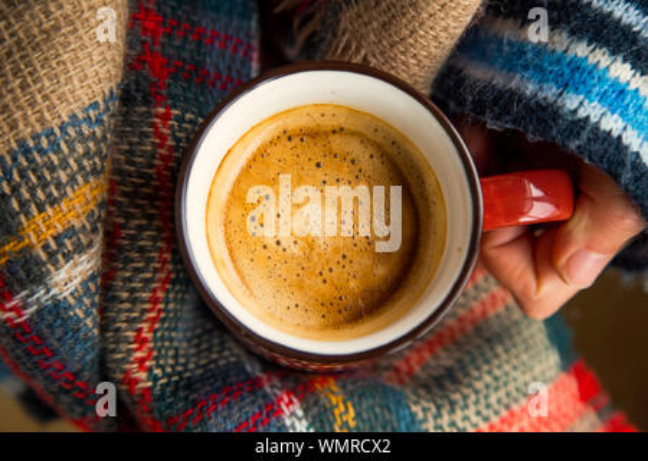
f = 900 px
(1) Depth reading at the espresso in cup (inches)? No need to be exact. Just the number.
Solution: 12
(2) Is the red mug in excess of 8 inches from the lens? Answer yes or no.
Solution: yes
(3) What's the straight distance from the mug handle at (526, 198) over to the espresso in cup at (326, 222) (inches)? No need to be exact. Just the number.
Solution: 3
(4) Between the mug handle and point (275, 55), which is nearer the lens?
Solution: mug handle
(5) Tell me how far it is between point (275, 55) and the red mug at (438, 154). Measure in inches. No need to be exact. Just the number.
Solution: 4
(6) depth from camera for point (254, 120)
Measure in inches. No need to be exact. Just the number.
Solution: 12
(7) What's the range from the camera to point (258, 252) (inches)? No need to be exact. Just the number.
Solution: 12
